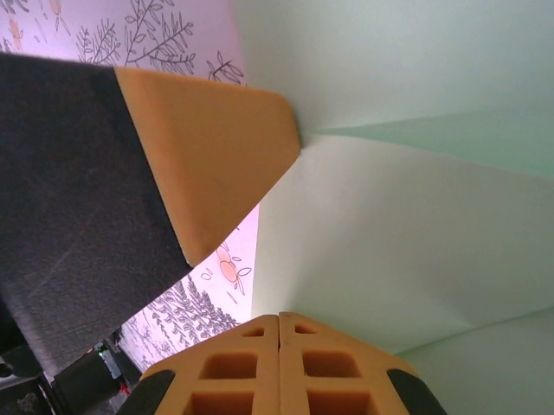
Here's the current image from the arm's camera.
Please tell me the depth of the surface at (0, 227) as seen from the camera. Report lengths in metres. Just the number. 0.052
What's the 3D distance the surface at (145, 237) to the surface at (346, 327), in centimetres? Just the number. 6.6
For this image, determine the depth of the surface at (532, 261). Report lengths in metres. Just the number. 0.058
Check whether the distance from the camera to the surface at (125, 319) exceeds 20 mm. yep
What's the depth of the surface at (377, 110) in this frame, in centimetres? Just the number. 6.7
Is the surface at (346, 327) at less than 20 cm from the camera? yep
